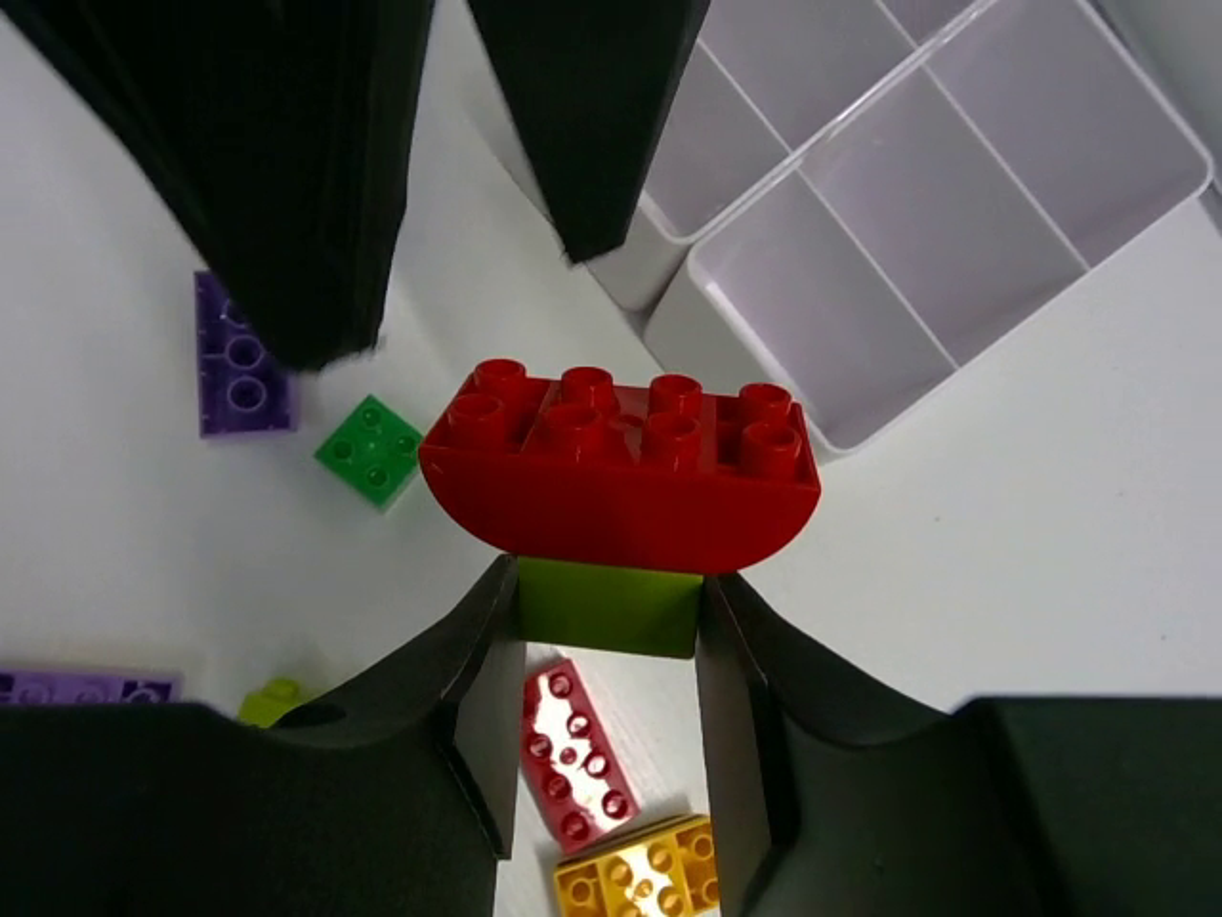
[request] Would a hand coming straight in from the left edge of the frame pass the lime-green lego seen at (x=617, y=610)'s horizontal position before reaching the lime green lego seen at (x=264, y=705)'s?
[reply] no
[request] Splitting the image with a vertical line between the lime green lego seen at (x=264, y=705) and the red lego seen at (x=587, y=469), is the lime green lego seen at (x=264, y=705) in the right or left part?
[reply] left
[request] A scan reads the image's pixels row by row starting from the bottom. Which does it reach first, the red lego seen at (x=587, y=469) or the lime-green lego seen at (x=617, y=610)?
[reply] the lime-green lego
